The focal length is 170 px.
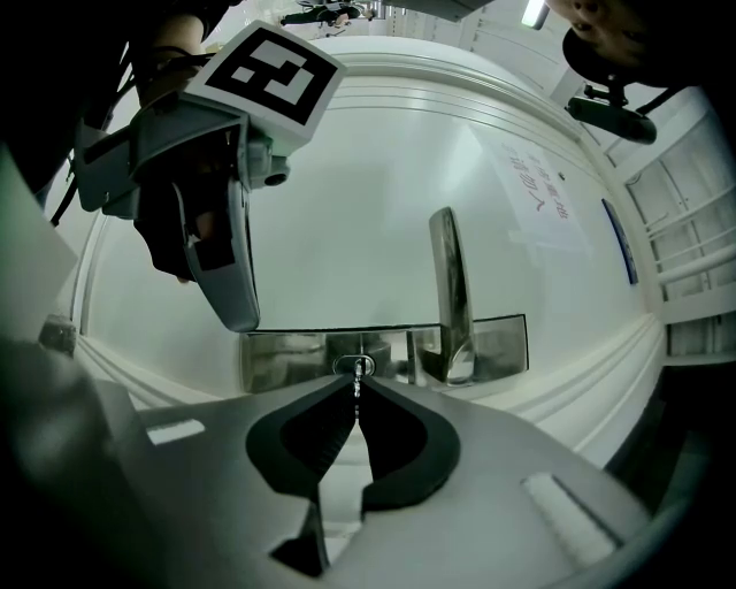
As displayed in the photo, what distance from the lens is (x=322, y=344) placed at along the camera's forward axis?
6.52 inches

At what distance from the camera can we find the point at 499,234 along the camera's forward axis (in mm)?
198

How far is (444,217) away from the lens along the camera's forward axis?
0.117m

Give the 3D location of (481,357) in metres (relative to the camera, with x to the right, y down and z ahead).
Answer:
(0.127, 0.073, 0.163)

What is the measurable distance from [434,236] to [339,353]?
136 mm

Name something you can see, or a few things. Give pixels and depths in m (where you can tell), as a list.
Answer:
- lever handle (450,292): 0.109 m
- paper notice (541,194)
- oval keyhole (359,366): 0.158 m
- steel lock plate (288,359): 0.162 m

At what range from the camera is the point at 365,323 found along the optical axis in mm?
178

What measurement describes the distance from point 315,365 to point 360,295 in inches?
3.36

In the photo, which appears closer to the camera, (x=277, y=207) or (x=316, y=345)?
(x=316, y=345)

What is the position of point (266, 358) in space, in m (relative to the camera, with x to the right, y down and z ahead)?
(-0.105, 0.072, 0.163)

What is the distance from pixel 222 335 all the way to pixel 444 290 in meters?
0.243

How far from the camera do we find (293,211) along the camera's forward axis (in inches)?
8.09

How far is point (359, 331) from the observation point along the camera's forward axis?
6.74 inches

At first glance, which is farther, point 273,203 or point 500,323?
point 273,203

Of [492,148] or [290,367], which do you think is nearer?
[290,367]

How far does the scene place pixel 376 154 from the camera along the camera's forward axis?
22.5cm

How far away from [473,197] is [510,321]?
0.178 meters

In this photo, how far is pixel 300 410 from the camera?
0.065 metres
